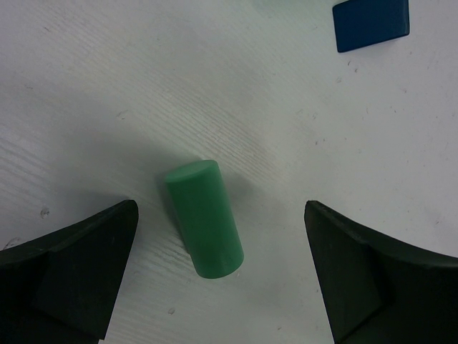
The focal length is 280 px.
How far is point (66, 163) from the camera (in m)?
0.13
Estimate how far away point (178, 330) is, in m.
0.17
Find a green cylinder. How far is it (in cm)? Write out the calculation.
Pixel: (205, 218)
Edge pixels: (188, 163), (223, 277)
Size in the image = √((223 − 188)² + (277 − 163)²) = 119 px
True size ≈ 6.3 cm
Distance from the camera = focal length × true size ÷ size in the image = 280 × 6.3 ÷ 119 = 14.8 cm
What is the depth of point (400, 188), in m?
0.23
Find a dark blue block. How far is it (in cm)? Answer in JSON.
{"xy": [371, 24], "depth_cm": 17.2}
